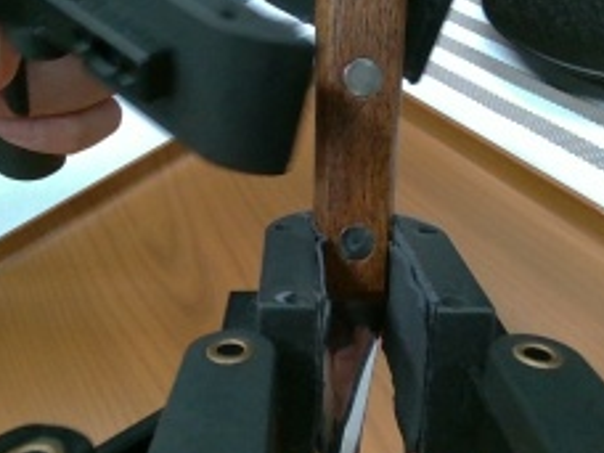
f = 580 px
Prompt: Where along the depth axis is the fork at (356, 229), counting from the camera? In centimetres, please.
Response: 8.7 centimetres

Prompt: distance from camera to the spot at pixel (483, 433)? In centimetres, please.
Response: 7.2 centimetres

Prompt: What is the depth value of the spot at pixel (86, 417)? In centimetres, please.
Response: 22.4 centimetres

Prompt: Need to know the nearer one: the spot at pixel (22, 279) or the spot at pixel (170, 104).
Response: the spot at pixel (170, 104)

